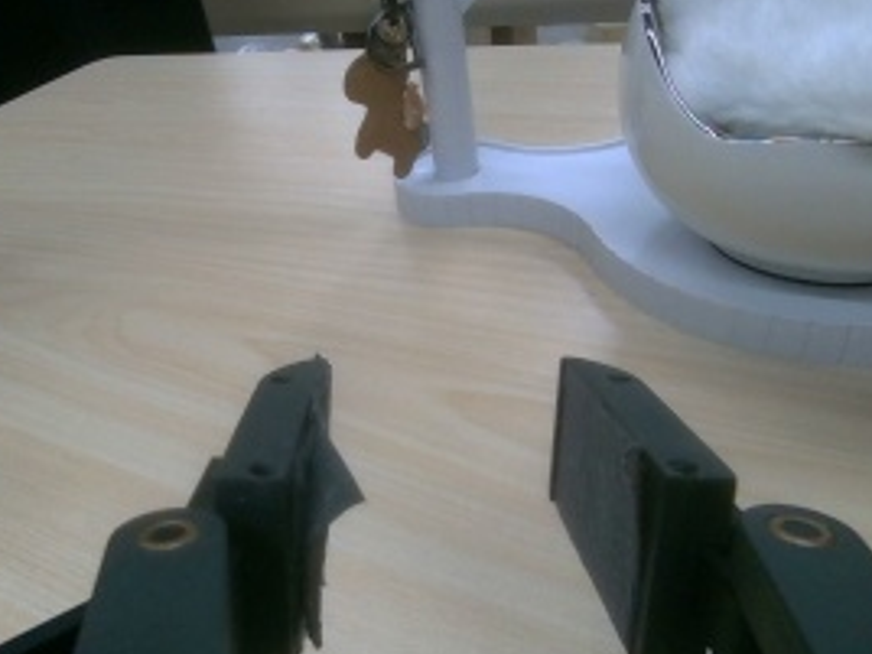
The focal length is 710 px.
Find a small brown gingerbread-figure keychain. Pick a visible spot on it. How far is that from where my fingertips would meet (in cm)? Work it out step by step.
Where the fingertips would meet: at (435, 408), depth ≈ 11.2 cm
Small brown gingerbread-figure keychain: at (379, 86), depth ≈ 29.0 cm
Forward = object depth - fingertip depth = 29.0 - 11.2 = 17.8 cm
Right of the fingertips ≈ -0.9 cm
Down from the fingertips ≈ -12.2 cm
Total distance = √(forward² + right² + down²) = √(17.8² + (-0.9)² + (-12.2)²) = 21.6 cm
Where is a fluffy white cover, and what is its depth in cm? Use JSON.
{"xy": [844, 56], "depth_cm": 16.3}
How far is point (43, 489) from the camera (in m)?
0.228
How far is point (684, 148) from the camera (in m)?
0.197
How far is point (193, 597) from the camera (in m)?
0.059
